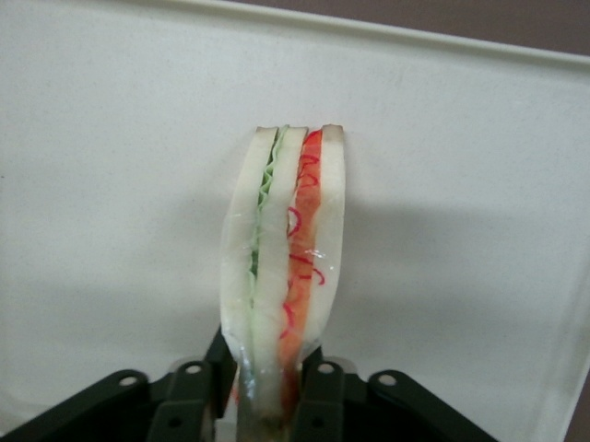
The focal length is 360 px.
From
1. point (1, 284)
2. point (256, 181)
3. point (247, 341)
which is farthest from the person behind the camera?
point (1, 284)

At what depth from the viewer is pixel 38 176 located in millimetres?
197

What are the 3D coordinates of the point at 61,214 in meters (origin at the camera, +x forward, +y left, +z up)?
(0.202, 0.134, 0.007)

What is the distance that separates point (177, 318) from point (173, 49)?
152 mm

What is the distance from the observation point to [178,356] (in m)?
0.223

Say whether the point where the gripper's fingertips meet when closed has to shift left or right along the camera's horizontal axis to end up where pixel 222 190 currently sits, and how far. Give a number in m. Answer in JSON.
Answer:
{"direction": "left", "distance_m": 0.030}

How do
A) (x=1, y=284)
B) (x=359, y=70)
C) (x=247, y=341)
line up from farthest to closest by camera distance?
(x=1, y=284)
(x=359, y=70)
(x=247, y=341)

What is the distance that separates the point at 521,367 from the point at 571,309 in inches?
1.88

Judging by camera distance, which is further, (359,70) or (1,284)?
(1,284)

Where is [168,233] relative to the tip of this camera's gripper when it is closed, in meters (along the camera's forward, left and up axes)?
(0.042, 0.062, 0.048)

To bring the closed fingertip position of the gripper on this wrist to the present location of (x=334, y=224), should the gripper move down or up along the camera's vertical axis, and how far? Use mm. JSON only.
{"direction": "up", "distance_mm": 53}

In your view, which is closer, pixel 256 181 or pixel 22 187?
pixel 256 181

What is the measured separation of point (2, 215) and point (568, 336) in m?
0.347

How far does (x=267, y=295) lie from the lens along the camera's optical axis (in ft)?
0.411

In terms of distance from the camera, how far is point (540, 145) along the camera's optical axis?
197 millimetres

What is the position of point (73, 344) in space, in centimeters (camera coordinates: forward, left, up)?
(22.1, 13.9, -7.4)

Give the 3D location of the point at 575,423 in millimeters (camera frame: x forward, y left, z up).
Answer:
(240, -186, -132)

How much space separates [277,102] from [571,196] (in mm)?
175

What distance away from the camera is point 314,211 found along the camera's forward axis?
137 mm

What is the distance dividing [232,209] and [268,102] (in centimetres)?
7.7

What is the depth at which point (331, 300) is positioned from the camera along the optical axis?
0.424 feet

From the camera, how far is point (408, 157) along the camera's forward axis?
19.8cm

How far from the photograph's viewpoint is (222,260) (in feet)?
0.443

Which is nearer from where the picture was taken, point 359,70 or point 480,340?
point 359,70

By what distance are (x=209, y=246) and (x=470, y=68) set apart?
0.565ft

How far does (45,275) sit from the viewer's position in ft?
0.689

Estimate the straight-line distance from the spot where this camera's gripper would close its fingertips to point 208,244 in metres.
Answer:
0.072
